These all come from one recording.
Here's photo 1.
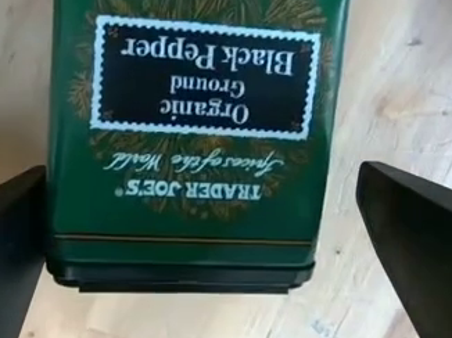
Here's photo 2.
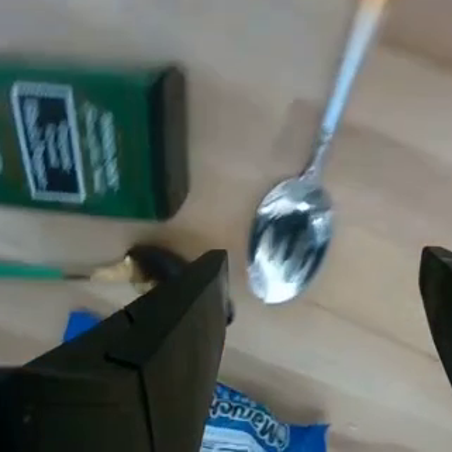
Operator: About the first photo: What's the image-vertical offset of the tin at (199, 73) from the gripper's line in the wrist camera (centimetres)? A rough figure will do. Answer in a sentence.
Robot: The up/down move of the end effector in its own frame that lines it up with the tin at (199, 73) is 3 cm up.
